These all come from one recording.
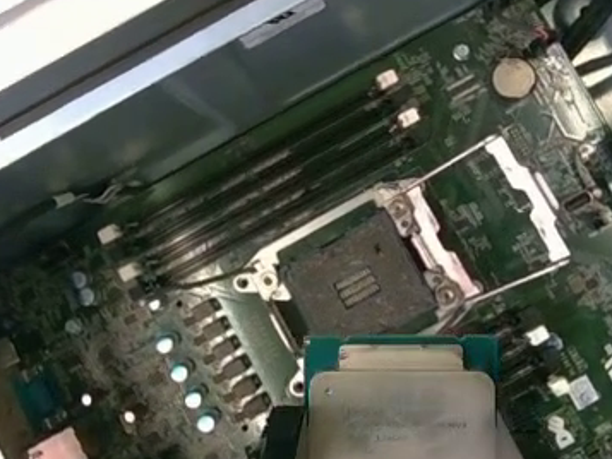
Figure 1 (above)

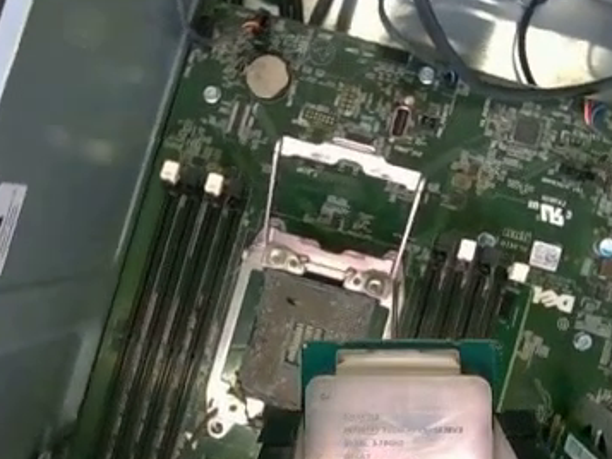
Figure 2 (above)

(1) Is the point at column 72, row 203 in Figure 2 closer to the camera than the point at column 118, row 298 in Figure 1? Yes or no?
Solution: Yes.
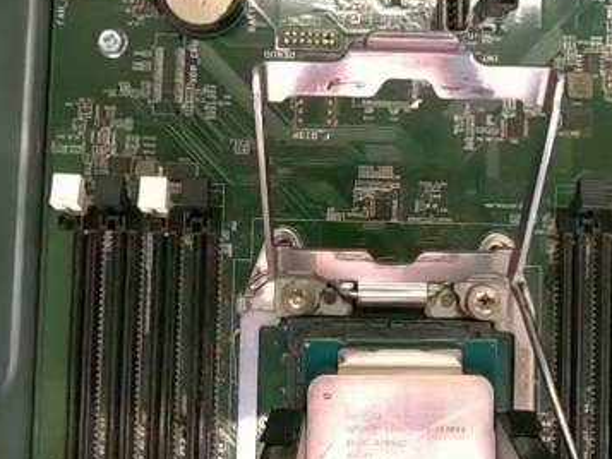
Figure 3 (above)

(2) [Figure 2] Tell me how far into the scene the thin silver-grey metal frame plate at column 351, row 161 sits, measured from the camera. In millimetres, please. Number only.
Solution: 311
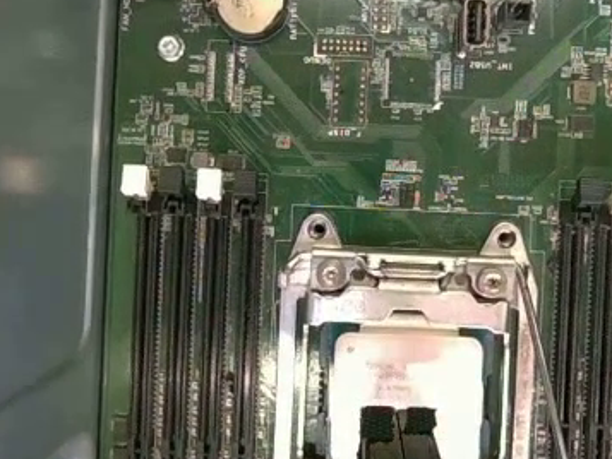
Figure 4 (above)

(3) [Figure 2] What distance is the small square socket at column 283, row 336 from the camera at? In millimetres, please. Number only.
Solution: 314
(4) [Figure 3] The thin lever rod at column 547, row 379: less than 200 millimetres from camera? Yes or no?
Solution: Yes.
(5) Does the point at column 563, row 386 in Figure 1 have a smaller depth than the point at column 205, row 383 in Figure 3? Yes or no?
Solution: No.
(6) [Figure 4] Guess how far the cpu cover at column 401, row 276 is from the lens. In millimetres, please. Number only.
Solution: 196
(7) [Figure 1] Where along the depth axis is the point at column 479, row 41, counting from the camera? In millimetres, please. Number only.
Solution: 320
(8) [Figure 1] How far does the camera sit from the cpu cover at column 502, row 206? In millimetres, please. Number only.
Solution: 319
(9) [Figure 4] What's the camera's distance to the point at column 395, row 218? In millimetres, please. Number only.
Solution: 201
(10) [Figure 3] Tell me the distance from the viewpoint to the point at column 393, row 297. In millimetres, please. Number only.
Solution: 173
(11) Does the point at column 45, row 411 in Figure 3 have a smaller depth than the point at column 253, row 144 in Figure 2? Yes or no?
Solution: Yes.
